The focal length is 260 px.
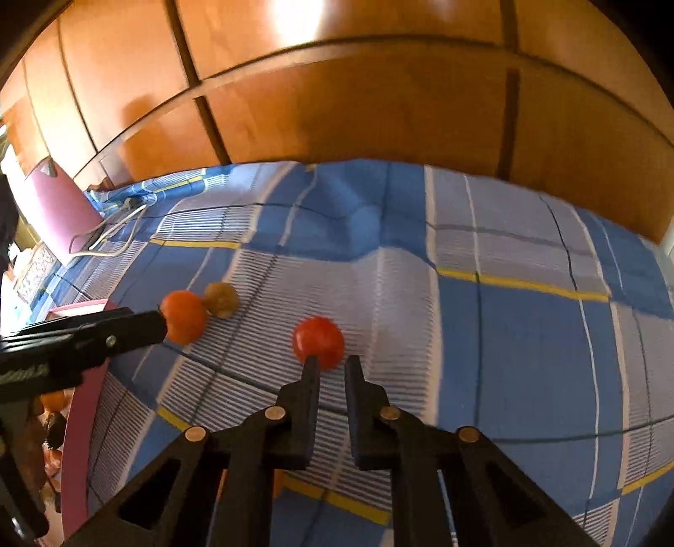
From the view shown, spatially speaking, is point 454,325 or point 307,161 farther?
point 307,161

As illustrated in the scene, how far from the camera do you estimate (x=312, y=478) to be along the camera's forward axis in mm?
106

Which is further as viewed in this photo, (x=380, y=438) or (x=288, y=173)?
(x=288, y=173)

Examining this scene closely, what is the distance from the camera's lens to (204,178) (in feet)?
1.124

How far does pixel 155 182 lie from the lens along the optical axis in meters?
0.366

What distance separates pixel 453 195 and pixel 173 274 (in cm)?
27.7

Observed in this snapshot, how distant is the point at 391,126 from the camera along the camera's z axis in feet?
0.784

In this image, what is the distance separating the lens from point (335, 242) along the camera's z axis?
0.668 feet

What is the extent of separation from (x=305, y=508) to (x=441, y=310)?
0.139m

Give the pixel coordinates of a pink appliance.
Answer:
(59, 206)

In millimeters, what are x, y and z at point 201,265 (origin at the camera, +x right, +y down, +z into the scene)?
(-123, -26, 222)

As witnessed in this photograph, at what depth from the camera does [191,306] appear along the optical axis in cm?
15.6

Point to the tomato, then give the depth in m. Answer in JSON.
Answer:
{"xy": [318, 342], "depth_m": 0.128}

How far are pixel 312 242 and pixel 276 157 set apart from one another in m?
0.184

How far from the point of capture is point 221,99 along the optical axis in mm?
249

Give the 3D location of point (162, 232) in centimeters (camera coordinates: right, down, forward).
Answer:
(-22.1, -8.0, 28.0)

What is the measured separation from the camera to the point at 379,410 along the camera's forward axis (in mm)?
80

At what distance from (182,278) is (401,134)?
0.904ft

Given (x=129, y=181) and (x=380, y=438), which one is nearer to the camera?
(x=380, y=438)
